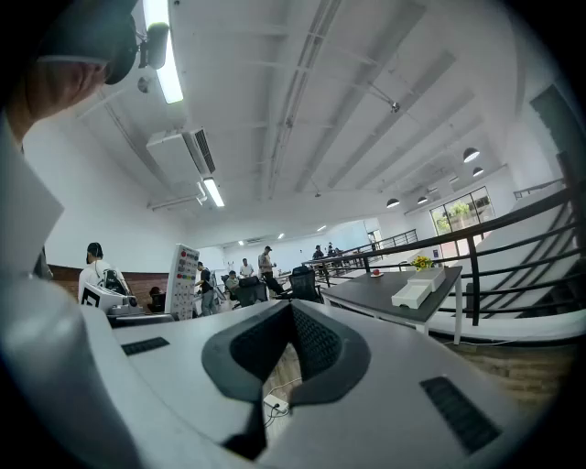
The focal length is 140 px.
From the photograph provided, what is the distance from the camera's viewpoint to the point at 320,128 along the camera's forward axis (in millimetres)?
2658

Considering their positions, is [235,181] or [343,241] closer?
[235,181]

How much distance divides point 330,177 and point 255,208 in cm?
310.5

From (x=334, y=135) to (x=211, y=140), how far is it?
8.761ft

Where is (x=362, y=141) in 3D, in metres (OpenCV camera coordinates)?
(2.086, -2.720, 3.339)

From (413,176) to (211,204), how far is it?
8591 mm

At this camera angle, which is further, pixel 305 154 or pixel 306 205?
pixel 306 205

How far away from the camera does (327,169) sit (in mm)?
4489

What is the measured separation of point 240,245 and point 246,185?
11.038ft

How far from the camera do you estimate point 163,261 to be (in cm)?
278.0

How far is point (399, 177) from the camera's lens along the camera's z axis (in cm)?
495.2

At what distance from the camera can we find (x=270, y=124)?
82.56 inches

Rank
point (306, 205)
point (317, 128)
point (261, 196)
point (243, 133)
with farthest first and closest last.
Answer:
1. point (306, 205)
2. point (261, 196)
3. point (317, 128)
4. point (243, 133)

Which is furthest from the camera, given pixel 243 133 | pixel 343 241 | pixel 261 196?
pixel 343 241

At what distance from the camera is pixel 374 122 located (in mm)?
2624

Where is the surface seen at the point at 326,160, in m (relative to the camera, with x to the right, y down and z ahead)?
(1.134, -2.349, 4.031)

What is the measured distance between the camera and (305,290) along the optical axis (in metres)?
2.491

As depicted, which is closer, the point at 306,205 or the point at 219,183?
the point at 219,183

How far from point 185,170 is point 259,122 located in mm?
1556

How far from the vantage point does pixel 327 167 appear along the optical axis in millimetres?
4381

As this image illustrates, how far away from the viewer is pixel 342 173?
471.8cm

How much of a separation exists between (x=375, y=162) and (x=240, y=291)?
19.206 feet

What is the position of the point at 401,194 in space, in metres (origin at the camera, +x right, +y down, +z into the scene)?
(6.211, -2.234, 6.396)
